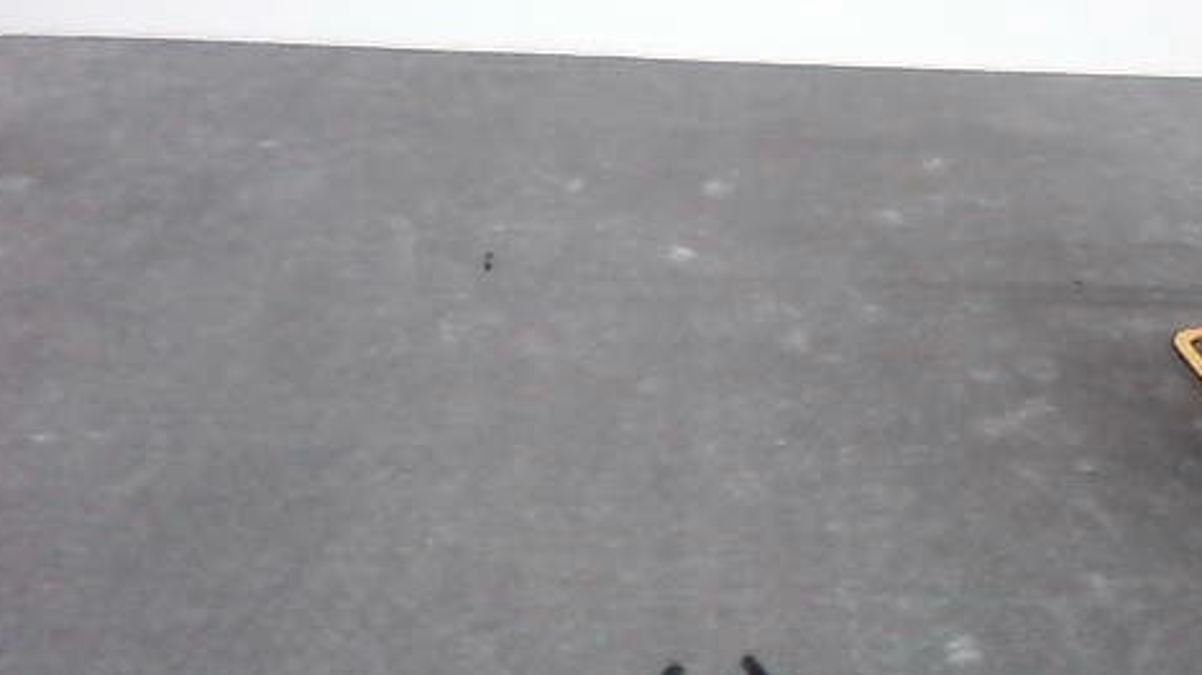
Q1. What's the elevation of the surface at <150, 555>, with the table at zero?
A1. Its height is 0.0 inches.

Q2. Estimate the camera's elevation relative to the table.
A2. It's 8.1 inches up.

